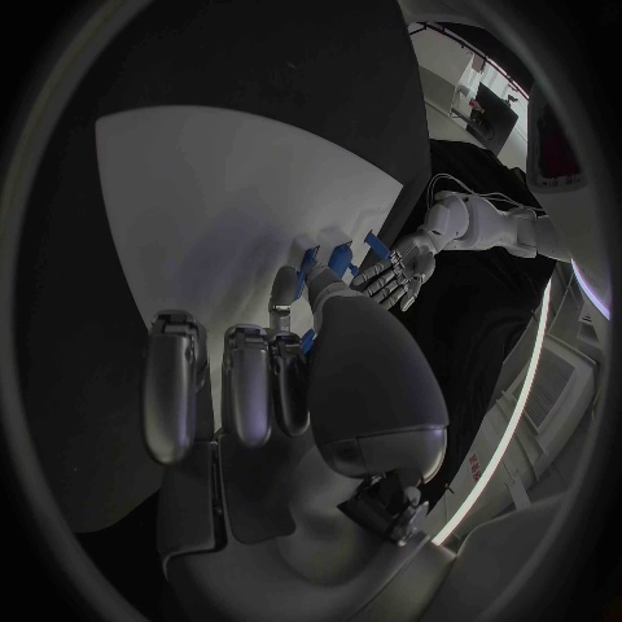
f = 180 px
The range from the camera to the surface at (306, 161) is 11.4 centimetres.
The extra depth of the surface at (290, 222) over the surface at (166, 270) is 6.1 centimetres.
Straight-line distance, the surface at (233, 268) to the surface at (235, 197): 4.7 centimetres.
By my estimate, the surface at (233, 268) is 12.7 centimetres from the camera.
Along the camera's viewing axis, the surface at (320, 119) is 9.9 centimetres out.
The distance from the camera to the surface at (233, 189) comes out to 9.0 centimetres.
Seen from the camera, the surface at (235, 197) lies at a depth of 9.3 centimetres.
